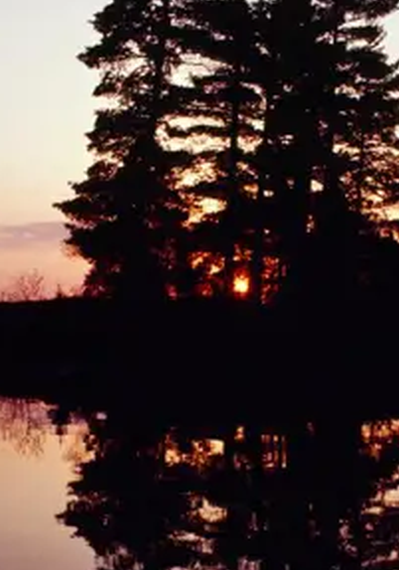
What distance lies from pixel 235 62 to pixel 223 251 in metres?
6.65

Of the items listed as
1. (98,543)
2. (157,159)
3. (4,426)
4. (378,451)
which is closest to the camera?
(98,543)

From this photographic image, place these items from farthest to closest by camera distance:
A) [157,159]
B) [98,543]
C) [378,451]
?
[157,159]
[378,451]
[98,543]

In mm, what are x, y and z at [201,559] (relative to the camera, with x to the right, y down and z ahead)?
(14, 2562, 8408)

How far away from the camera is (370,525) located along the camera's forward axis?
9854 mm

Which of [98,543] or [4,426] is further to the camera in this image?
[4,426]

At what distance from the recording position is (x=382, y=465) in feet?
45.5

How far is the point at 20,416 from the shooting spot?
20943 millimetres

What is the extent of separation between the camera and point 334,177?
3483 centimetres

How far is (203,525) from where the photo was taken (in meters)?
9.77

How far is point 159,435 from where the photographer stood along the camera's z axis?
679 inches

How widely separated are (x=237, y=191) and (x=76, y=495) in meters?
22.3

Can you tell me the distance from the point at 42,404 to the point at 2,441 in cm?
712

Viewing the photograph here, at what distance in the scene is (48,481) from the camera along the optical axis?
12796 millimetres

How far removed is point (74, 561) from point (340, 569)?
250 cm

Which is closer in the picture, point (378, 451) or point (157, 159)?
point (378, 451)

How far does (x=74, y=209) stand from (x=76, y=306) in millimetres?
3828

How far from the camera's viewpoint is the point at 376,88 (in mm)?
41128

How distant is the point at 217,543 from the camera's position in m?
9.02

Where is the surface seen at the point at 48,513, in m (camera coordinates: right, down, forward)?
(-1.79, 2.71, 10.83)

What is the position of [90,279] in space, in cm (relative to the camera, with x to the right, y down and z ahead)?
(-394, -18, 3379)

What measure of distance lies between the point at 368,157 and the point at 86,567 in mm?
35350
